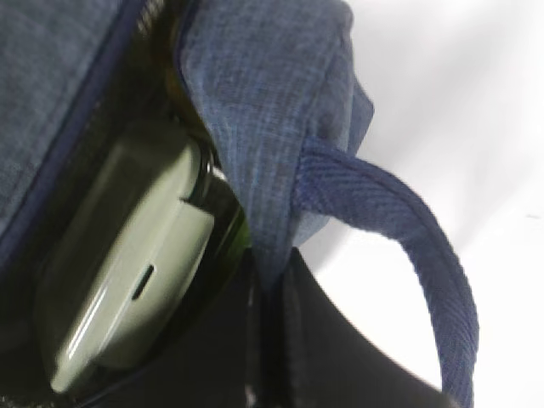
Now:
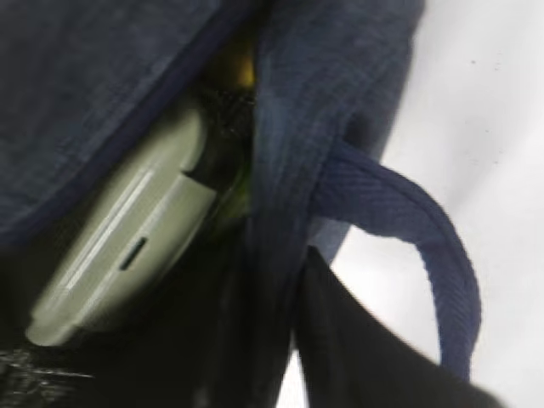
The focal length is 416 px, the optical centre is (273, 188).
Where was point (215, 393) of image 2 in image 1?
on the gripper
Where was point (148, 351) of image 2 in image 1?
on the gripper
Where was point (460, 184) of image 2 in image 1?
out of view
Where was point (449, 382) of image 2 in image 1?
on the gripper
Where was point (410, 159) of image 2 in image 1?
[519, 296]
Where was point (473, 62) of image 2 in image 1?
out of view
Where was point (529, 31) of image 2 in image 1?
out of view
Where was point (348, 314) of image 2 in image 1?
on the gripper
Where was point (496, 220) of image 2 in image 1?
out of view
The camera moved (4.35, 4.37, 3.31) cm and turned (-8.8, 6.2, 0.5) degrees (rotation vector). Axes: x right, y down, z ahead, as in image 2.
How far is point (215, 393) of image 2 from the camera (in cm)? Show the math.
Same point in image 1: it moves with the camera, so can't triangulate
Depth by eye ≈ 6.5 cm
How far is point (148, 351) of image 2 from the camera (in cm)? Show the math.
Same point in image 1: it moves with the camera, so can't triangulate
Depth by eye ≈ 7.1 cm
